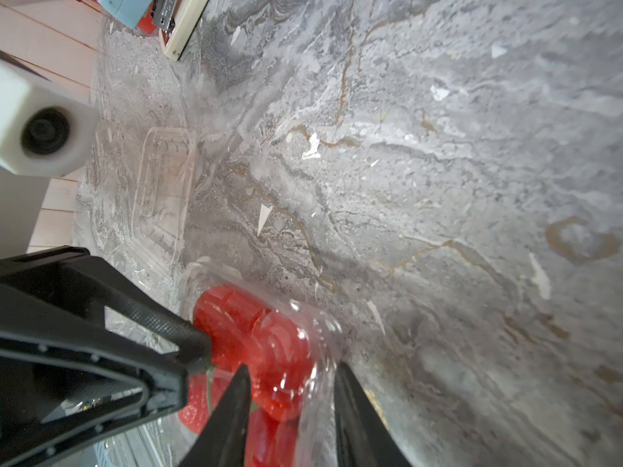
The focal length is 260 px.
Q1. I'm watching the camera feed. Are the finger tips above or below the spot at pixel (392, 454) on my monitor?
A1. In the image, the finger tips are above the spot at pixel (392, 454).

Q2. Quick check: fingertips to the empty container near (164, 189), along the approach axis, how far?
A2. Approximately 183mm.

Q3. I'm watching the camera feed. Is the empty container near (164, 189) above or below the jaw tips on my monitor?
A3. In the picture, the empty container near (164, 189) is above the jaw tips.

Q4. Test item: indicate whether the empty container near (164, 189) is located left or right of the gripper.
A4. I'm going with left.

